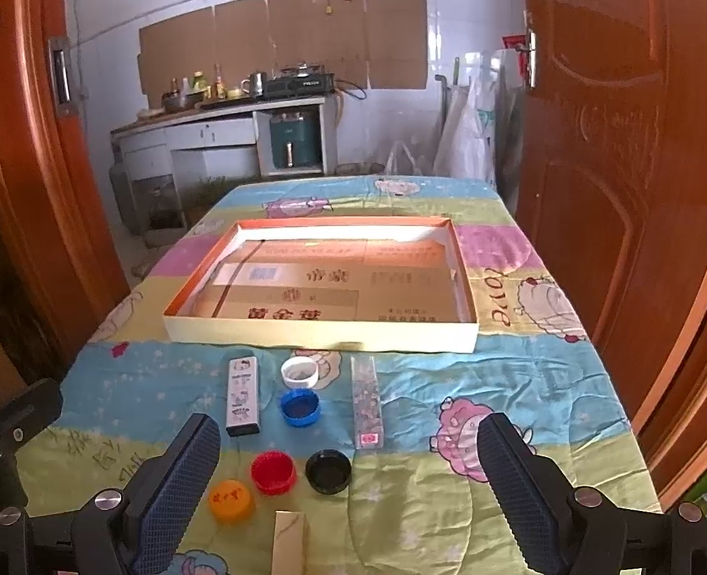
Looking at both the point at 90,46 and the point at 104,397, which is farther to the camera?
the point at 90,46

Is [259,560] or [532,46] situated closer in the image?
[259,560]

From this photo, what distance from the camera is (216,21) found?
182.8 centimetres

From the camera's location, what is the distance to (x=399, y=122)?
208.2 cm

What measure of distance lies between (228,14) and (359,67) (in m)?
0.874

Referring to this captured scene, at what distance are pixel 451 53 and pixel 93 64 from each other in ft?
7.828

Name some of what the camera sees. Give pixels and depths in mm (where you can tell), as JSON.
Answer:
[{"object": "shallow cardboard tray", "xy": [318, 338], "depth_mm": 339}, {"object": "table", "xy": [526, 381], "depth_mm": 297}, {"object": "kitchen counter", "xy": [228, 123], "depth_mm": 1690}, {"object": "white slim box", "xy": [241, 396], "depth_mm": 291}, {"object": "gold box", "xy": [288, 559], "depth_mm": 177}, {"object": "clear long box", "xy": [367, 402]}]

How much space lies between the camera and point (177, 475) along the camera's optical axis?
0.266 ft

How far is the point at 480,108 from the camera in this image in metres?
1.382

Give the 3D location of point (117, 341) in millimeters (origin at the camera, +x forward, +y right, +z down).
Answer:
(365, -258, 55)

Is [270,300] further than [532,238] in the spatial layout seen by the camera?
No

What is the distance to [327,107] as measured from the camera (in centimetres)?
169.6

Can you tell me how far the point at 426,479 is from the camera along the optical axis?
23.1 cm

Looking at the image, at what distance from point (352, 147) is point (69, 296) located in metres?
2.023

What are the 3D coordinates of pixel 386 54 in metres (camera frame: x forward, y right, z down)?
(1.906, 0.184, -1.323)

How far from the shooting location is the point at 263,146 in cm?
180.7

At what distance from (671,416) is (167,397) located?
2.428 ft

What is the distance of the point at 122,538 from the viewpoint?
0.190 feet
